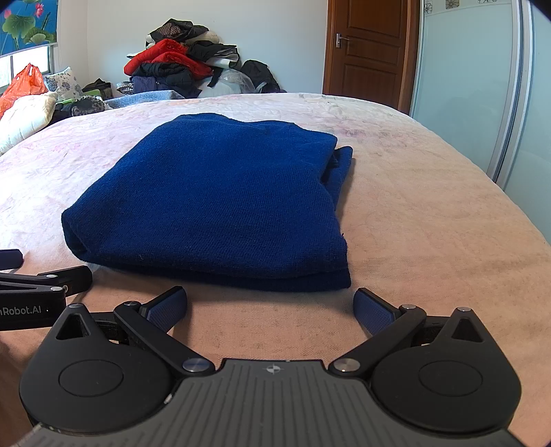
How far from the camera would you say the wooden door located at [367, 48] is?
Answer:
Looks like 1771 mm.
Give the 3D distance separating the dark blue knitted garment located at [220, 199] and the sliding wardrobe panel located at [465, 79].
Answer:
Around 1025 mm.
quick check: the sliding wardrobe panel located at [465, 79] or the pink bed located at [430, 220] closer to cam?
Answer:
The pink bed, I think.
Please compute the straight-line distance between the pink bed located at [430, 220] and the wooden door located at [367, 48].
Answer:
Close to 2357 mm.
